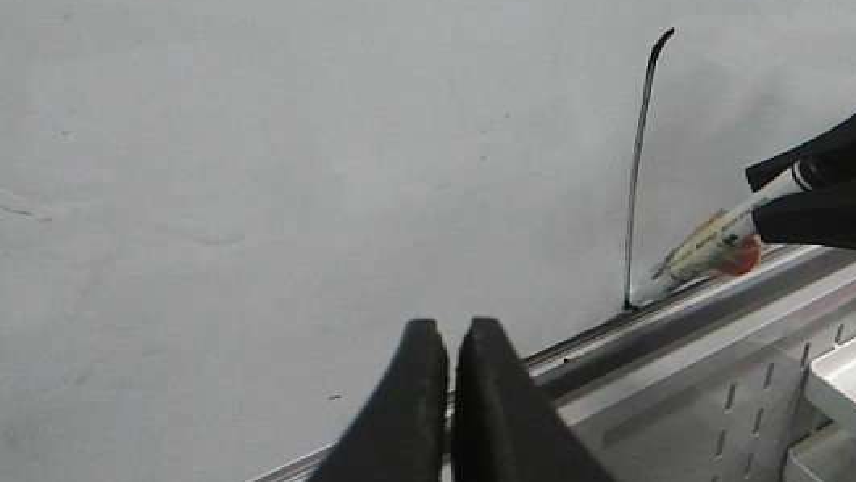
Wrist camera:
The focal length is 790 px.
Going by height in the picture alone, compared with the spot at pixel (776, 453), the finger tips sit higher.
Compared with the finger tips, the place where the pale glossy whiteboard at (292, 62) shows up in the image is higher.
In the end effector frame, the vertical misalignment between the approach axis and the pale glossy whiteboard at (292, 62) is 7 millimetres up.
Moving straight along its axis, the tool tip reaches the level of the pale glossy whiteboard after 161 millimetres.
